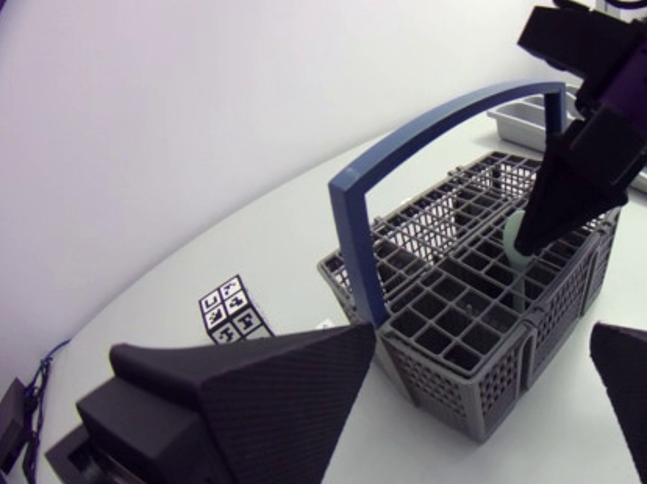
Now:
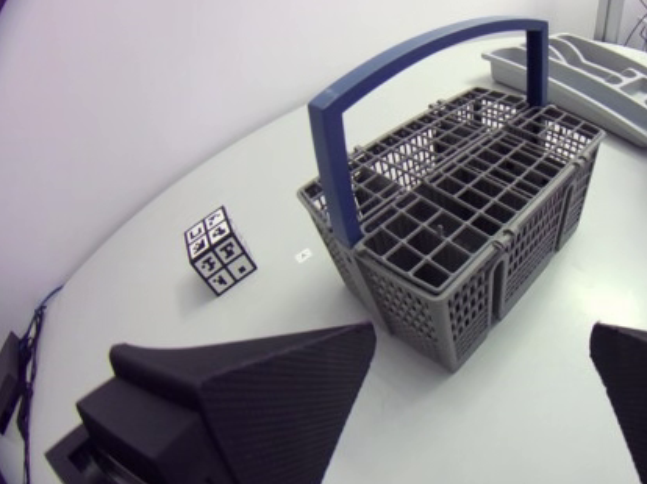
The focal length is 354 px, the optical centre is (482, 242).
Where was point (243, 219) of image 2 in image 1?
[258, 287]
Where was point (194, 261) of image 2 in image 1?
[211, 331]
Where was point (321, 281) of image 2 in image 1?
hidden
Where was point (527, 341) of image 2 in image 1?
[557, 406]
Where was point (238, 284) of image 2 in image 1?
hidden
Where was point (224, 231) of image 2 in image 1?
[241, 302]
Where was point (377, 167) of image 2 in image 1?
[398, 239]
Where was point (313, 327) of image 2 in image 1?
hidden
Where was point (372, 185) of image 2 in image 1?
[395, 259]
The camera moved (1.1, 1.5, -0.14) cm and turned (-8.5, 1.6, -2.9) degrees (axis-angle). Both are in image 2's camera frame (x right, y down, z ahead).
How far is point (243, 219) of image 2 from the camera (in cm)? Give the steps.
Same point in image 1: (258, 287)
Lens distortion: too large to triangulate
Depth: about 38.7 cm
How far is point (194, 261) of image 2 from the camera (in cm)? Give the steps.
Same point in image 1: (211, 331)
Lens distortion: too large to triangulate
Depth: about 26.6 cm
